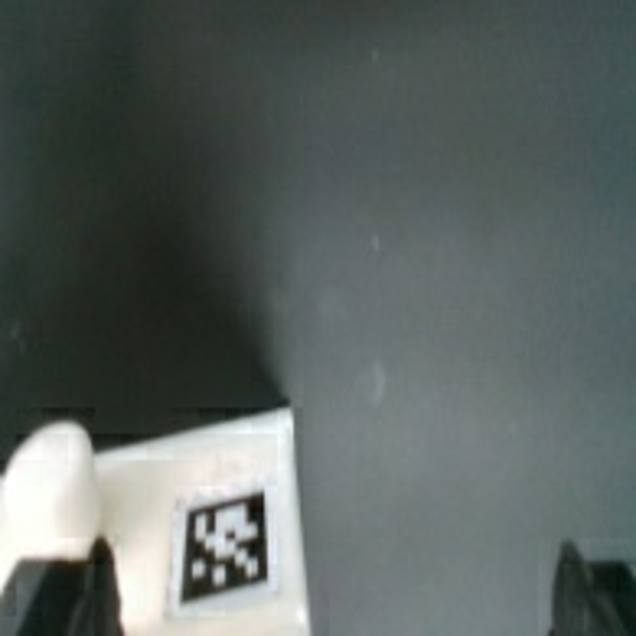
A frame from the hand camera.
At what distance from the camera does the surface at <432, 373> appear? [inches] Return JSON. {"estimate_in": 6.3}
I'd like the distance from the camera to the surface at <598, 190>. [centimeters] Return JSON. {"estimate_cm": 15.3}
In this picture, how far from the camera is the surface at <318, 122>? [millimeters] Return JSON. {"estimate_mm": 138}
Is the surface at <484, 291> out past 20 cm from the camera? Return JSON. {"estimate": false}
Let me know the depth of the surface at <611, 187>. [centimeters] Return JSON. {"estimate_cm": 15.4}
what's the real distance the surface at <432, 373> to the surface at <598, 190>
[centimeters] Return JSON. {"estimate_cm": 5.6}
